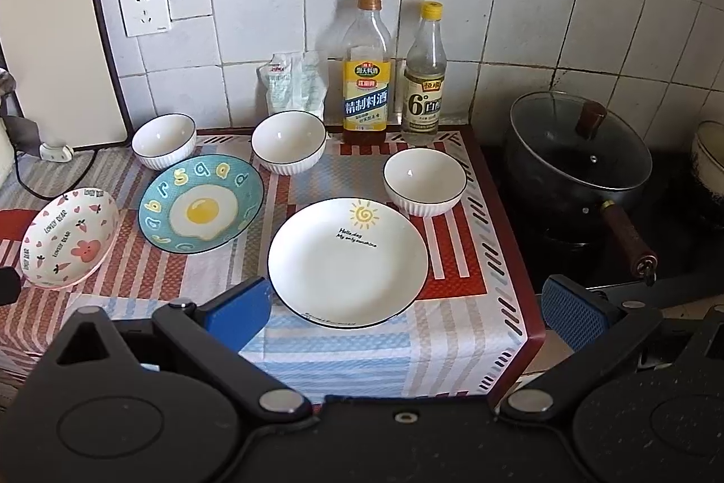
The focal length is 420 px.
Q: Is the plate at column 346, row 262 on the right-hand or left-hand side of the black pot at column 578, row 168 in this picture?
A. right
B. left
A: B
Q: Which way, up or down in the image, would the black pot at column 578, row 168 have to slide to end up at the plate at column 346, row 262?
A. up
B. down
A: B
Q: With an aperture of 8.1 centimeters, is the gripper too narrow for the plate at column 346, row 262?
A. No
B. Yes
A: B
